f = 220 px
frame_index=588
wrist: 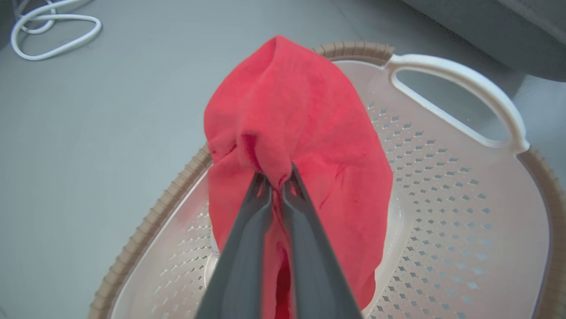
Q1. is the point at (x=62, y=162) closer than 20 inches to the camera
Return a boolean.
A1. true

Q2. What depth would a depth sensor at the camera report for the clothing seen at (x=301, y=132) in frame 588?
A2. It's roughly 4 inches from the lens.

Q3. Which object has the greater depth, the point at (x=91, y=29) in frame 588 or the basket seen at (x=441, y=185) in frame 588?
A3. The point at (x=91, y=29) in frame 588 is the more distant one.

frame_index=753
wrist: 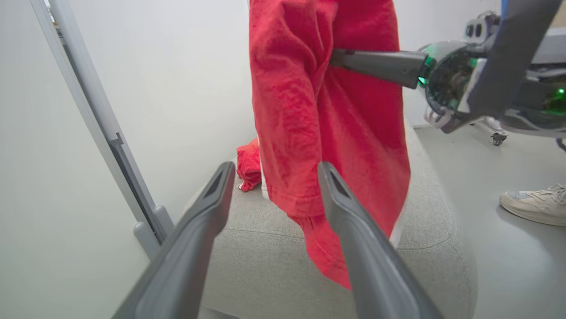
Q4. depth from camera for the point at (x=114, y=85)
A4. Around 23 inches.

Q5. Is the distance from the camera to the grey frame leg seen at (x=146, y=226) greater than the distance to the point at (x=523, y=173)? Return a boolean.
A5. false

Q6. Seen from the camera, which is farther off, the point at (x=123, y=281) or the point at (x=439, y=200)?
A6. I think the point at (x=123, y=281).

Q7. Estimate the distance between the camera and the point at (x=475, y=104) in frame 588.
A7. The camera is 13 inches from the point at (x=475, y=104) in frame 588.

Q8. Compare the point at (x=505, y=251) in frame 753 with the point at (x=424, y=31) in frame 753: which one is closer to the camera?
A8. The point at (x=505, y=251) in frame 753 is closest.

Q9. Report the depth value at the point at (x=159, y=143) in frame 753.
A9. 28 inches.

